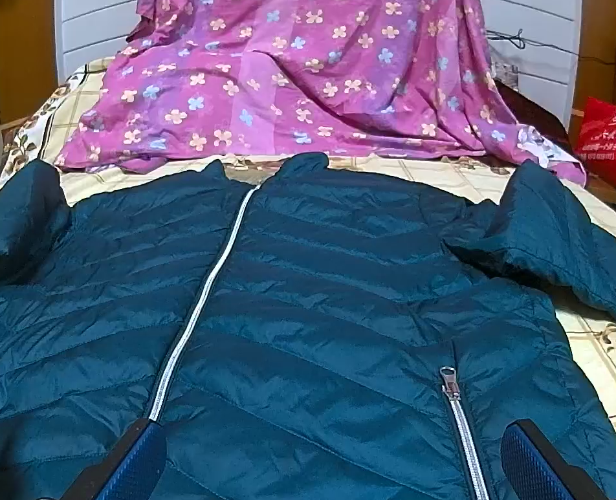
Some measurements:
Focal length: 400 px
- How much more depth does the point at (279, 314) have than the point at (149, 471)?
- around 0.182 meters
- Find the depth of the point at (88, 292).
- around 0.315 meters
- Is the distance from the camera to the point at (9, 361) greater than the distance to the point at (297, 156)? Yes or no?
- no
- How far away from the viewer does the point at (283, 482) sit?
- around 0.158 meters
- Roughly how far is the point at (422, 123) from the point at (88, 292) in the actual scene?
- around 0.906 meters
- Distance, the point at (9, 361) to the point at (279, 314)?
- around 0.217 meters
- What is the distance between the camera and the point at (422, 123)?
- around 0.985 meters
